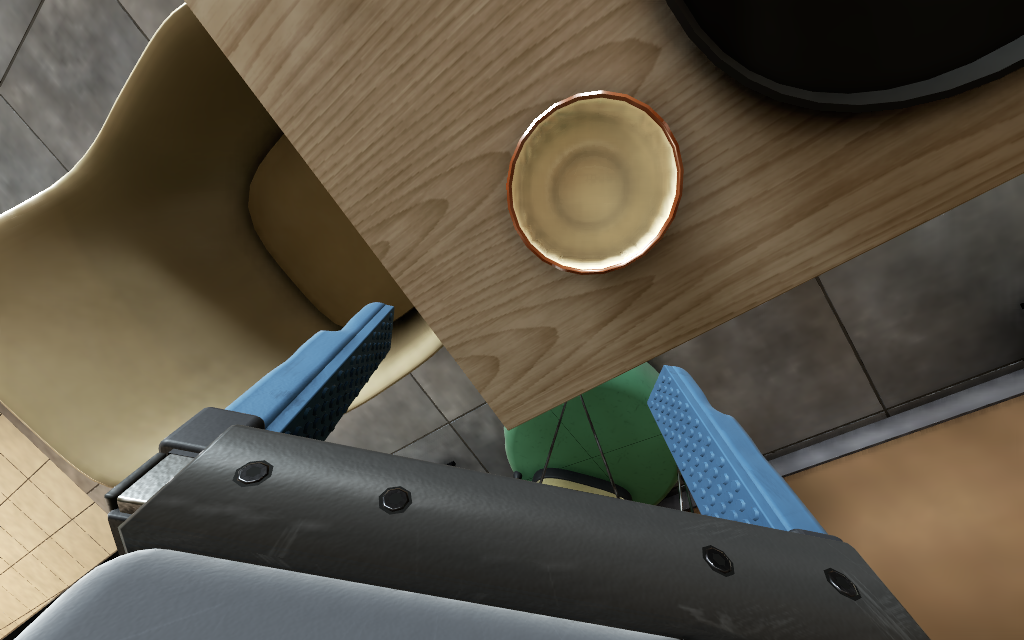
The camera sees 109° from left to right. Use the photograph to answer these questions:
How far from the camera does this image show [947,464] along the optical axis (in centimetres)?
89.7

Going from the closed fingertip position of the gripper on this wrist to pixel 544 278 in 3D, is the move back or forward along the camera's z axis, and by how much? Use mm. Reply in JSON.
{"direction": "forward", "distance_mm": 226}

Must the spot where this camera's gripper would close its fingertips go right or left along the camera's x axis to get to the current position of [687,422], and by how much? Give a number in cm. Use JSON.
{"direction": "right", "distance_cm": 5.3}

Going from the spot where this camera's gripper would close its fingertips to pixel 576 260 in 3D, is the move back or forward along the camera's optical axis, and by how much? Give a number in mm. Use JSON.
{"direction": "forward", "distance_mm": 168}

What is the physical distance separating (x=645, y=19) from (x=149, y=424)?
0.771 metres

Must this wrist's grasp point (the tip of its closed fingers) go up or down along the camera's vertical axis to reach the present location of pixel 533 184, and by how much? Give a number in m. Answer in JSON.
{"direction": "up", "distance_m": 0.135}

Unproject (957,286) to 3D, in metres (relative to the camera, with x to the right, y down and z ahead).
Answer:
(1.126, -0.085, 0.935)

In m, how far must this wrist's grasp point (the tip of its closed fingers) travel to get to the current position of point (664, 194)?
0.215

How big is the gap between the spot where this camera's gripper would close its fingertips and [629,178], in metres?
0.243

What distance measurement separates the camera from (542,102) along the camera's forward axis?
32.7 cm

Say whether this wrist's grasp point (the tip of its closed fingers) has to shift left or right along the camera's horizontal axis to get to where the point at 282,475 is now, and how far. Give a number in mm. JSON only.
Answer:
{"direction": "left", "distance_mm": 40}

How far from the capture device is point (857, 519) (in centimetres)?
91.1

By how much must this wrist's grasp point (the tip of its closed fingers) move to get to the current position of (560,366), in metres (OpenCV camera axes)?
(0.047, 0.036, 0.254)

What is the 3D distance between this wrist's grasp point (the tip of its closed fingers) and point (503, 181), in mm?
251

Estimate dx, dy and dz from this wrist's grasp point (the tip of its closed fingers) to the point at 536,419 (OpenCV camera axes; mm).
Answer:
(62, 261, 873)

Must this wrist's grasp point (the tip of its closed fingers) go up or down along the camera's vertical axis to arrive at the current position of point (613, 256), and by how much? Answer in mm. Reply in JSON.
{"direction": "up", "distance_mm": 69}

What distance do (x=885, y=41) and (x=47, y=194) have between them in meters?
0.943

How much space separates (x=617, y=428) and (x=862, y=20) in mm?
882

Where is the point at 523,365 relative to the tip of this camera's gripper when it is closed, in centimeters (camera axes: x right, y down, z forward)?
(0.7, 3.6, 26.2)

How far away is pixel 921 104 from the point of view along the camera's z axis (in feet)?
0.927
